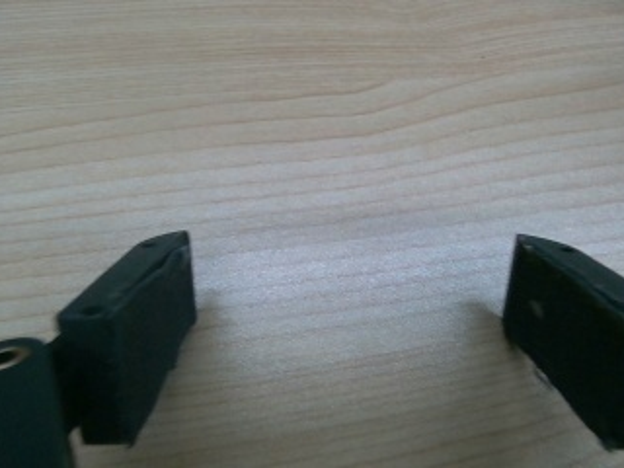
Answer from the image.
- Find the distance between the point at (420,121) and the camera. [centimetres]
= 13.4
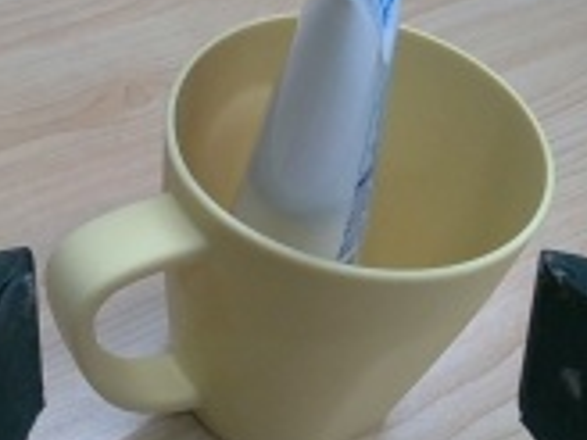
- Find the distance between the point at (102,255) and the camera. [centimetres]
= 15.3
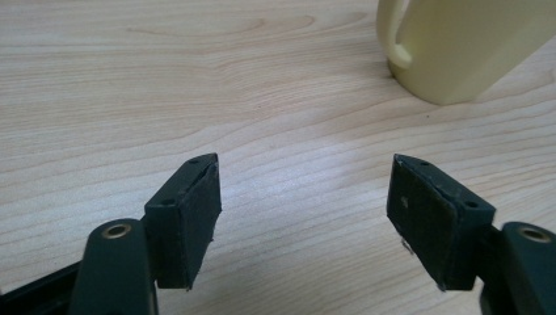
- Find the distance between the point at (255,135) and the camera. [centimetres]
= 16.3
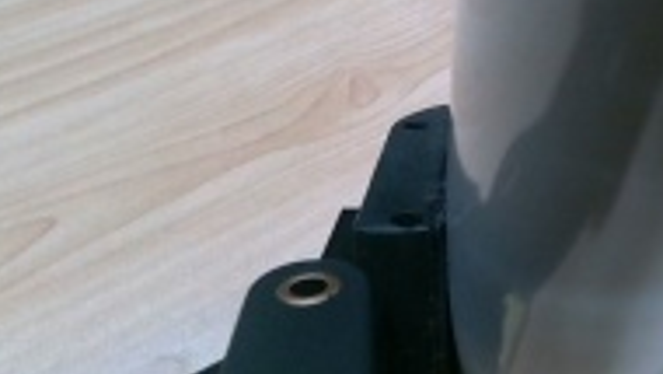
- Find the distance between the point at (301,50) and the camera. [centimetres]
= 28.3
